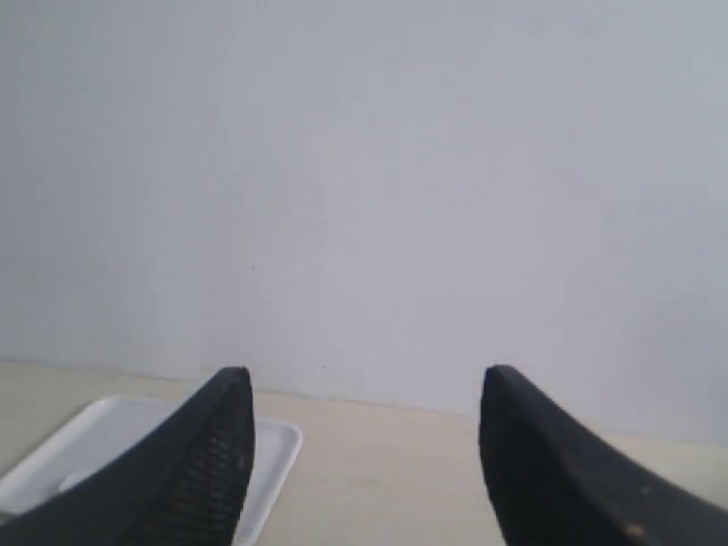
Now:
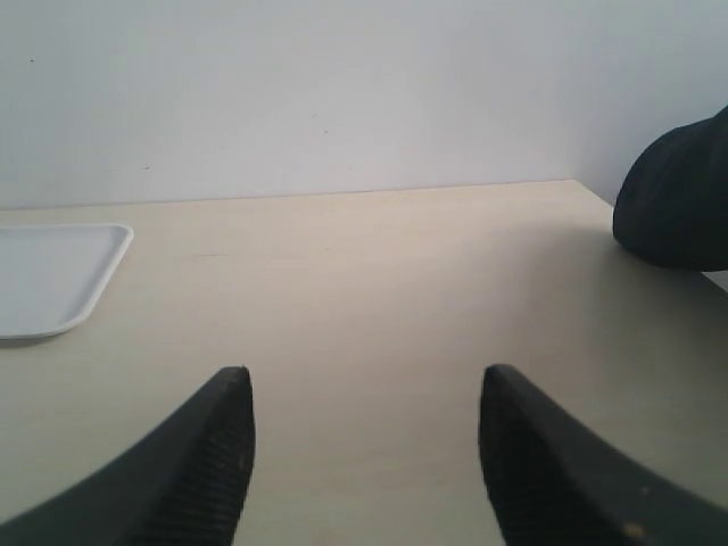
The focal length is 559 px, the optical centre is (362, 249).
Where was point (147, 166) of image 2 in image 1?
[324, 368]
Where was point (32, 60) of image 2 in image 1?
[254, 273]
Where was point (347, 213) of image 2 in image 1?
hidden
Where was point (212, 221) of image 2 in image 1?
[372, 436]
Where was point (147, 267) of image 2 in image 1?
[309, 486]
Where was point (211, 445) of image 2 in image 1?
on the gripper
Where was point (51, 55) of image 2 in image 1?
[270, 271]
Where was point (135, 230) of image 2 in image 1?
[305, 434]
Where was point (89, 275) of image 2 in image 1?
[259, 484]
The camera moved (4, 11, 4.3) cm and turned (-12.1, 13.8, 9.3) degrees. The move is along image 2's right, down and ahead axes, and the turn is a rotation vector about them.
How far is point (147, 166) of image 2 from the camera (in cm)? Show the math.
In image 1: (324, 368)
Lens distortion: small
Corrected for the turn = (324, 368) rotated by (12.1, -13.8, -9.3) degrees = (197, 266)
Shift in y = 266 - 166 = 100 px
Pixels from centre = 266 - 249 = 17 px
Depth = (focal length * move down - pixels from centre * move ahead) / shift = (559 * 11 - 17 * 4.3) / 100 = (6149 - 73.1) / 100 = 6075.9 / 100 = 60.8 cm
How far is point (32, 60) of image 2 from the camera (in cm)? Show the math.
In image 1: (254, 273)
Lens distortion: small
Corrected for the turn = (254, 273) rotated by (12.1, -13.8, -9.3) degrees = (99, 182)
Shift in y = 182 - 60 = 122 px
Pixels from centre = 182 - 249 = -67 px
Depth = (focal length * move down - pixels from centre * move ahead) / shift = (559 * 11 - (-67) * 4.3) / 122 = (6149 - (-288.1)) / 122 = 6437.1 / 122 = 52.8 cm
